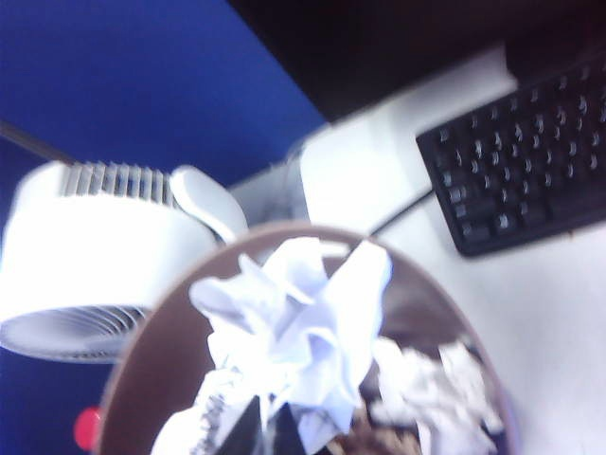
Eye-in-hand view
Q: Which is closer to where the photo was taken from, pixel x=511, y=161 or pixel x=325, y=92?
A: pixel x=325, y=92
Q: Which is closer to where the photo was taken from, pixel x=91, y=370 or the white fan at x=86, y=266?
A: white fan at x=86, y=266
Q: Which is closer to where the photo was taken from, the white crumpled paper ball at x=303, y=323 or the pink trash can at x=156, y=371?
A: white crumpled paper ball
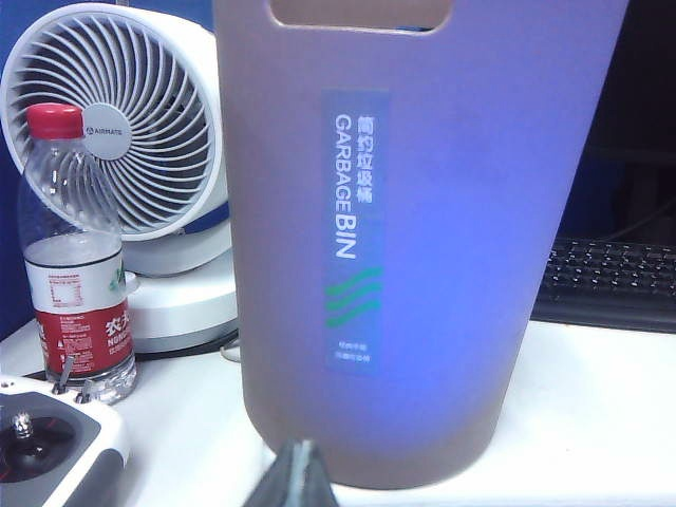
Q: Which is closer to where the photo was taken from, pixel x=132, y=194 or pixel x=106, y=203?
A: pixel x=106, y=203
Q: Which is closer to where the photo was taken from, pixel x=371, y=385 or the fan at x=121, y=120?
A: pixel x=371, y=385
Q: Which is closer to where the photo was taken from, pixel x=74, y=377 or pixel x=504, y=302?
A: pixel x=504, y=302
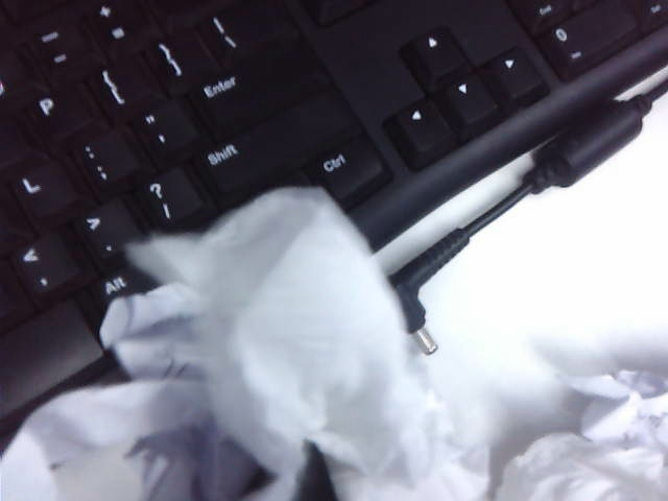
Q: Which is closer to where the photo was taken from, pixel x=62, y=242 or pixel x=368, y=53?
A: pixel x=62, y=242
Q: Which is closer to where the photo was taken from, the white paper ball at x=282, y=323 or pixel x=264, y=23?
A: white paper ball at x=282, y=323
